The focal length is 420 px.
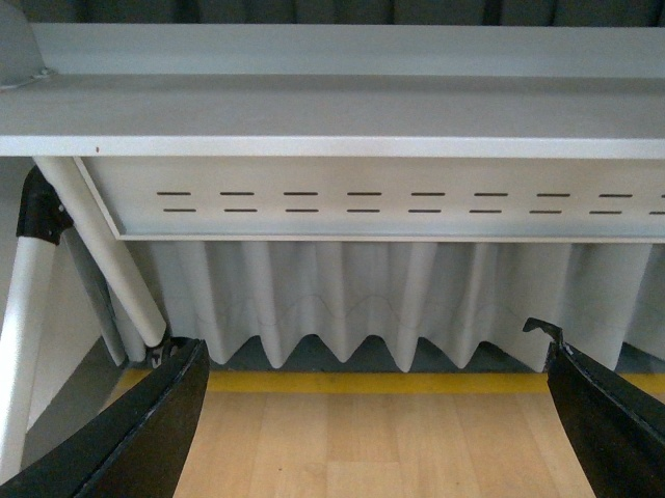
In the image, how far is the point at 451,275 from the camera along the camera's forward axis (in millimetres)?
843

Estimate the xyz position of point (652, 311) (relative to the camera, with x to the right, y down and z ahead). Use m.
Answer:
(0.615, 0.109, 0.790)

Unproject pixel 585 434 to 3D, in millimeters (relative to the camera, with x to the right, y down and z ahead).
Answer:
(52, 37, 84)

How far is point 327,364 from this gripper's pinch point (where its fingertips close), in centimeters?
71.5

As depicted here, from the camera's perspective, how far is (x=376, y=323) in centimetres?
79.5

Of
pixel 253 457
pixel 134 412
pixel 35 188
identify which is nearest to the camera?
pixel 134 412

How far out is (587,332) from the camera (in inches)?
29.51

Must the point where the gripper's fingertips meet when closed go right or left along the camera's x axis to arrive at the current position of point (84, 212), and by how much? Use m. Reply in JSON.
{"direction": "left", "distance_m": 0.331}

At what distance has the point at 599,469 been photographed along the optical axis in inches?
3.20

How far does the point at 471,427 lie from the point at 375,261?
339 mm

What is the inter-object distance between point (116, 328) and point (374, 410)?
19.45 inches

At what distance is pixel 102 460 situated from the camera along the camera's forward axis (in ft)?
0.209

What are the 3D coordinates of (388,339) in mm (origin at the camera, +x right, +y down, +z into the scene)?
(104, 158, 771)

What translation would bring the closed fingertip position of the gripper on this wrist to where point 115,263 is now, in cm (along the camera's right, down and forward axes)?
(-32.9, -0.9, 50.9)

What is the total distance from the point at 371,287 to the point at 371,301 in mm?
27

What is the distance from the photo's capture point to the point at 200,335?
79.6 centimetres

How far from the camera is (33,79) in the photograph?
55.3 centimetres

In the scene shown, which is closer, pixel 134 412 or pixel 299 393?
pixel 134 412

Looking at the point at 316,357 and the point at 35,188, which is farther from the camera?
the point at 316,357

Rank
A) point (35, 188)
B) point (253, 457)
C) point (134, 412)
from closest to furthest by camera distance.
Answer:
point (134, 412)
point (35, 188)
point (253, 457)

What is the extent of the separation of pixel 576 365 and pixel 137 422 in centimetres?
8.7

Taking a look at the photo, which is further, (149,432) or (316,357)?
(316,357)

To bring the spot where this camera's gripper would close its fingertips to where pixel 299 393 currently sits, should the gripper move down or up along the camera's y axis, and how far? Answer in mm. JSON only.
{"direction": "down", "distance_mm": 234}

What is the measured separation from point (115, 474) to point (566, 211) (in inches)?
25.66

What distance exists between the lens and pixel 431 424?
719 mm

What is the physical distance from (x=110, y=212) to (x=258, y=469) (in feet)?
1.496

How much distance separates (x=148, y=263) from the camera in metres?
0.755
